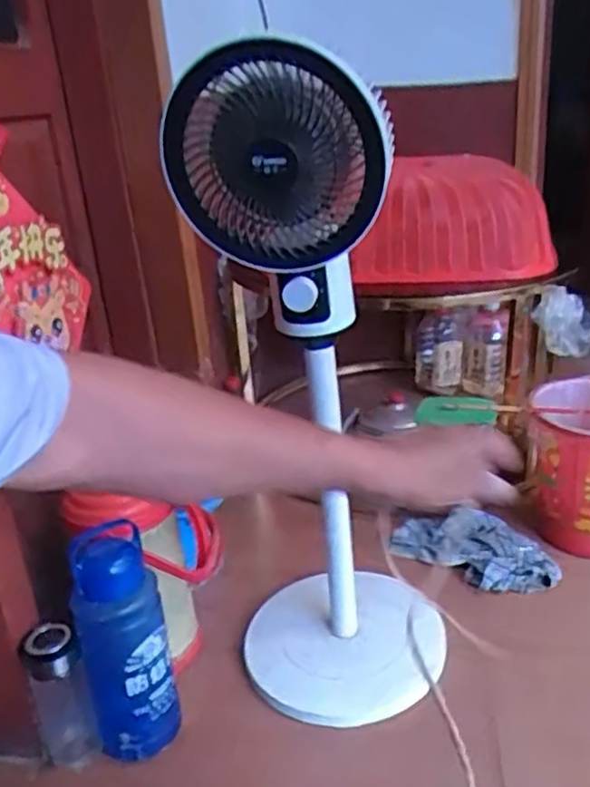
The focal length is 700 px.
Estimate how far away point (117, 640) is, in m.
0.85
